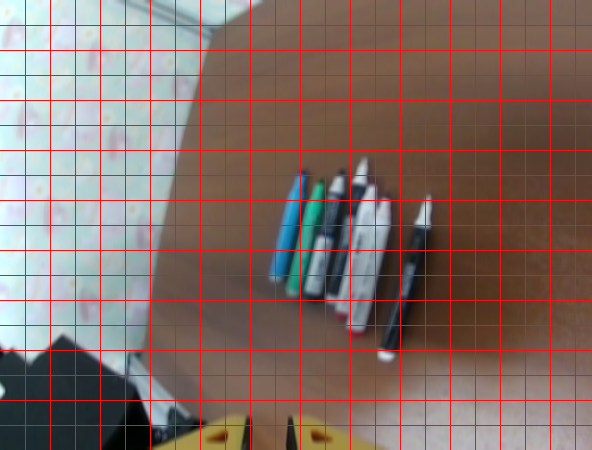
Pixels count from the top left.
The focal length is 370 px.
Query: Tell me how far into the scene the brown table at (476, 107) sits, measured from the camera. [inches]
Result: About 10.7 in
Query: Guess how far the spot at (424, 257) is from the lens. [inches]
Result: About 11.3 in
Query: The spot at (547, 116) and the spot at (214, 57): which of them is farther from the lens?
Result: The spot at (214, 57)
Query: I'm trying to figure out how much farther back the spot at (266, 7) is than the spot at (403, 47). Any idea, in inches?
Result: About 8.3 in
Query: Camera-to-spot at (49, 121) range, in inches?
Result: About 20.6 in
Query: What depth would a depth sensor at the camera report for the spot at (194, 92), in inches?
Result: About 25.9 in
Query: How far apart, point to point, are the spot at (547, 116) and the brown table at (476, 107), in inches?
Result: About 2.6 in
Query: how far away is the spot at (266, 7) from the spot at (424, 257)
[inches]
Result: About 19.9 in
